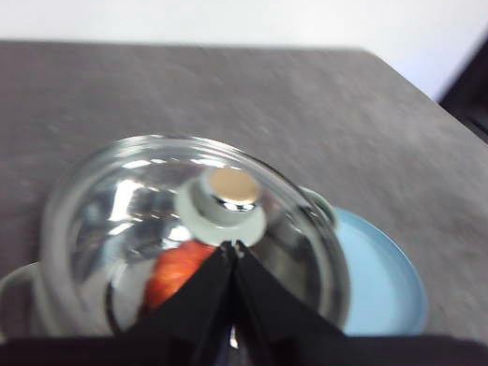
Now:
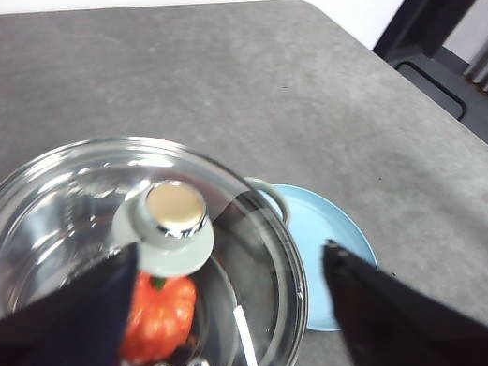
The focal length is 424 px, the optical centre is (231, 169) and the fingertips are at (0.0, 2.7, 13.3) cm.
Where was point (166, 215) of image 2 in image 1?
[225, 192]
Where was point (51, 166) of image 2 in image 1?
[129, 152]
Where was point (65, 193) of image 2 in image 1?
[136, 180]
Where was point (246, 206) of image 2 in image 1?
[294, 208]
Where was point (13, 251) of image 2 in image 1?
[87, 221]
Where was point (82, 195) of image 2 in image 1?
[150, 186]
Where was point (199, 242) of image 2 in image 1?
[251, 224]
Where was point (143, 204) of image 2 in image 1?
[206, 180]
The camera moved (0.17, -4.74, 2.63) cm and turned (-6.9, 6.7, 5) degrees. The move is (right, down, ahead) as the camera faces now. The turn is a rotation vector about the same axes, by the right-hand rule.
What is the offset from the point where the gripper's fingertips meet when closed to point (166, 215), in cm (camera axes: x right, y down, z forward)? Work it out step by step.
Same point in image 1: (225, 192)
Lens distortion: small
Corrected for the turn = (225, 192) rotated by (6.9, -6.7, -5) degrees = (175, 143)
Shift in y = 143 − 215 = -72 px
Pixels from centre = 143 − 169 = -26 px
Depth = (focal length × move down − pixels from centre × move ahead) / shift = (424 × (-4.74) − (-26) × 2.63) / (-72) = (-2009.76 − (-68.38)) / (-72) = -1941.38 / (-72) = 27.0 cm
Right of the camera = (x − centre x) × depth / focal length = (166 − 231) × 27.0 / 424 = -4.1 cm
Down from the camera = (y − centre y) × depth / focal length = (215 − 169) × 27.0 / 424 = 2.9 cm
Offset = (right, down, depth) − fingertips = (-4.1, 2.9, 27.0) − (0.0, 2.7, 13.3) = (-4.1, 0.2, 13.7) cm
Would closing now pinch that exact spot? no
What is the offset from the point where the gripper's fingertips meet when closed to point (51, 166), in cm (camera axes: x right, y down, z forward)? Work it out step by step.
Same point in image 1: (129, 152)
Lens distortion: small
Corrected for the turn = (129, 152) rotated by (6.9, -6.7, -5) degrees = (70, 110)
Shift in y = 110 − 166 = -56 px
Pixels from centre = 110 − 169 = -59 px
Depth = (focal length × move down − pixels from centre × move ahead) / shift = (424 × (-4.74) − (-59) × 2.63) / (-56) = (-2009.76 − (-155.17)) / (-56) = -1854.59 / (-56) = 33.1 cm
Right of the camera = (x − centre x) × depth / focal length = (51 − 231) × 33.1 / 424 = -14.1 cm
Down from the camera = (y − centre y) × depth / focal length = (166 − 169) × 33.1 / 424 = -0.2 cm
Offset = (right, down, depth) − fingertips = (-14.1, -0.2, 33.1) − (0.0, 2.7, 13.3) = (-14.1, -2.9, 19.8) cm
Would closing now pinch that exact spot? no
